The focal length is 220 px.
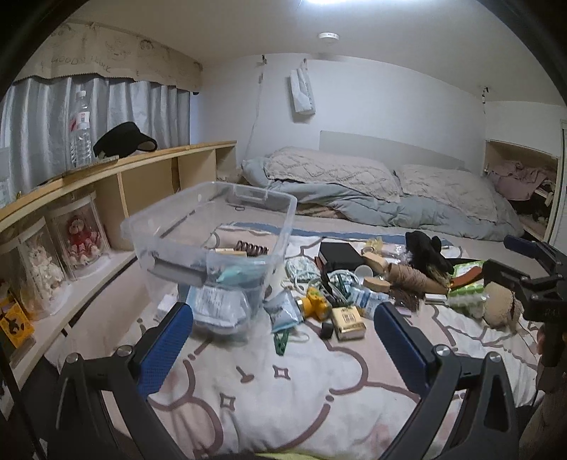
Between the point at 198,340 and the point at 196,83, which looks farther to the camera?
the point at 196,83

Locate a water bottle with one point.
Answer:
(80,131)

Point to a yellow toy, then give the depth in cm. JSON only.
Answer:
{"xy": [313, 304], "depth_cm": 43.0}

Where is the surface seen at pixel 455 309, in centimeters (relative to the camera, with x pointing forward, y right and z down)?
(40.9, 45.3, 17.5)

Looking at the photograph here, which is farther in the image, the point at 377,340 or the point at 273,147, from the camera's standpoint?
the point at 273,147

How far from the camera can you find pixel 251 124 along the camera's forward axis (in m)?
1.293

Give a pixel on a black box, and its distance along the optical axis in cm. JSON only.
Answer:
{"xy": [338, 253], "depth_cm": 57.8}

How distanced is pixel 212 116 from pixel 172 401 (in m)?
1.570

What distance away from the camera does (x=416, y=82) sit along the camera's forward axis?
3.185 ft

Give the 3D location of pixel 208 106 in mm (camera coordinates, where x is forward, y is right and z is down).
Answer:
(1252, -511, -954)

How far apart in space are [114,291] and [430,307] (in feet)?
2.623

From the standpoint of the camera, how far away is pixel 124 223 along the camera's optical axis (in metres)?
0.282

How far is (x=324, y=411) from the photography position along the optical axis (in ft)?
0.762

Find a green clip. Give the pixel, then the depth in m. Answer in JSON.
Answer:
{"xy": [281, 341], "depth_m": 0.352}

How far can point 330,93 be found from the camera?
3.717 ft

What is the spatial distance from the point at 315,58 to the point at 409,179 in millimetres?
971

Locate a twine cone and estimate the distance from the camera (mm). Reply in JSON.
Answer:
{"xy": [408, 279], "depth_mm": 462}

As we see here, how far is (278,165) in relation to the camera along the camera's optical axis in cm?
102.5

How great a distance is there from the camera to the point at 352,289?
18.06 inches

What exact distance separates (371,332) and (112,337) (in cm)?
52.6

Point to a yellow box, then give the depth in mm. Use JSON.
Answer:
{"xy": [348, 322], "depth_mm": 386}

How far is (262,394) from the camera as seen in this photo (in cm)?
25.8
